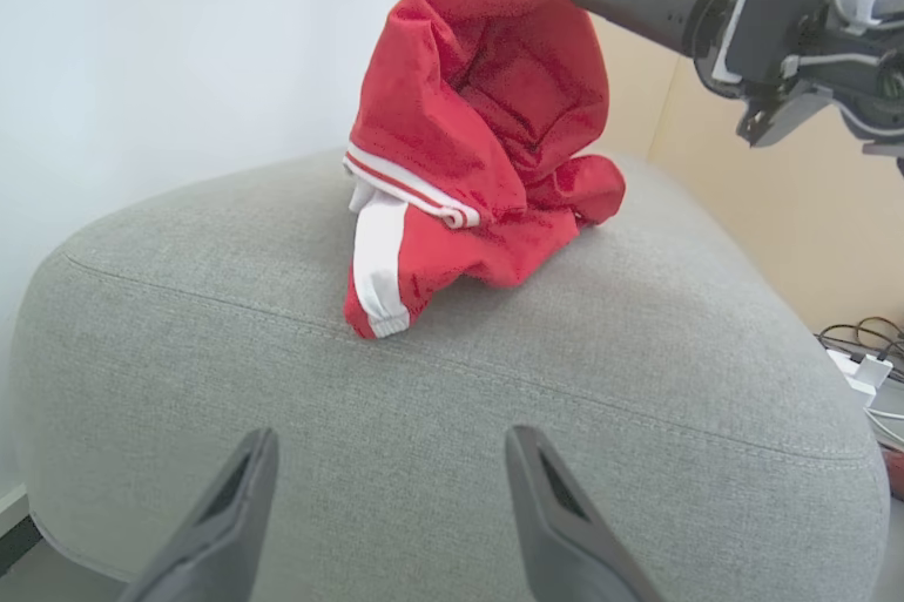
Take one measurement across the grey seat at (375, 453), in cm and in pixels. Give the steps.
Real size: about 51.7 cm
Endpoints: (15, 442), (881, 470)
Size in the image = sqrt((881 - 15)^2 + (470 - 442)^2) = 866 px
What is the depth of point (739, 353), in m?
0.328
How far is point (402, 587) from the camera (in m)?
0.335
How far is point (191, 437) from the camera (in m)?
0.337
